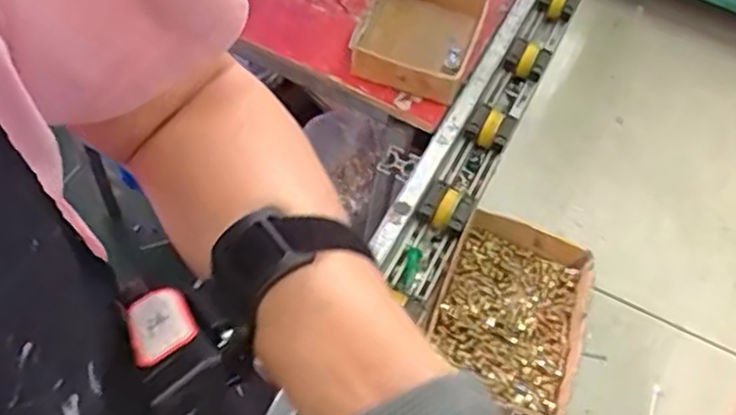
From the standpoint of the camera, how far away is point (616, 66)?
104.4 centimetres

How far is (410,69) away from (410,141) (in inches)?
3.61

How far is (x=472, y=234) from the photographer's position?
0.78 metres

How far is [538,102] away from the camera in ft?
3.15

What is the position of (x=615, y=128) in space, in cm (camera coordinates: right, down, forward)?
(35.2, -11.2, 94.7)

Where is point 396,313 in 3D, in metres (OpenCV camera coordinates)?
(0.011, 0.042, 0.270)

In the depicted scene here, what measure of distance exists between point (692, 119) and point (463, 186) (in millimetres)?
398

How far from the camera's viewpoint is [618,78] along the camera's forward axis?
102.3cm

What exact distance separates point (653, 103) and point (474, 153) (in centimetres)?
33.4

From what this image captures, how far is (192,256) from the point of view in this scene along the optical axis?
31.3 centimetres

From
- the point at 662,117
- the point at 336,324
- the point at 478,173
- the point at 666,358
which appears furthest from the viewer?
the point at 662,117

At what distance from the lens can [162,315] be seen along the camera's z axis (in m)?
0.28

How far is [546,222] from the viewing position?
2.771 ft

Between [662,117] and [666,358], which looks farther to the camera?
[662,117]

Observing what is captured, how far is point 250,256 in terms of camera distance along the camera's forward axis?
0.909ft

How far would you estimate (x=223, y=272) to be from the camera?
0.922 ft

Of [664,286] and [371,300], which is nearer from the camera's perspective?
[371,300]

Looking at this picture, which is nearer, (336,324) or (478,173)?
(336,324)

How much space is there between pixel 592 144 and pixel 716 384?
0.35 meters

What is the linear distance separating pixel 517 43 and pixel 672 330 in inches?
16.78

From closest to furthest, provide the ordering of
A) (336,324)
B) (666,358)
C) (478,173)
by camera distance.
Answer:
(336,324), (666,358), (478,173)

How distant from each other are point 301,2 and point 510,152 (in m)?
0.34

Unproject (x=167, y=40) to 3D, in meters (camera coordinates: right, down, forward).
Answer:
(-0.077, -0.064, 0.263)
